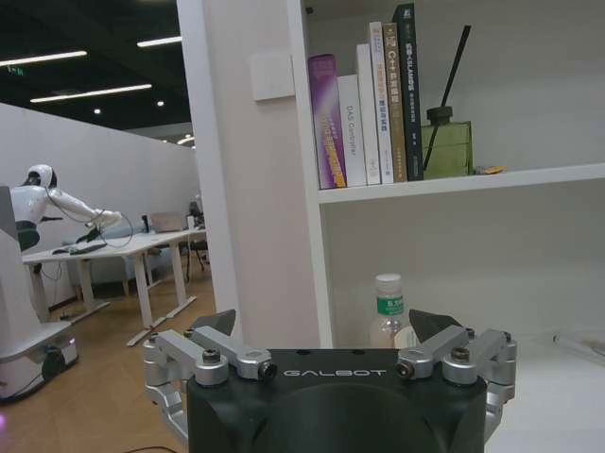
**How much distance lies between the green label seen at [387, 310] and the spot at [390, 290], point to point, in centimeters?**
3.1 centimeters

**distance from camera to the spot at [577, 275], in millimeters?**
747 millimeters

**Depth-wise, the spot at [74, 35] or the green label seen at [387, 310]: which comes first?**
the green label seen at [387, 310]

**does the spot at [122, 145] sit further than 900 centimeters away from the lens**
no

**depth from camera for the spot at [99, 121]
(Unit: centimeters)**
604.6 centimeters

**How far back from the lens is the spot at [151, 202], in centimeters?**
569.6 centimeters

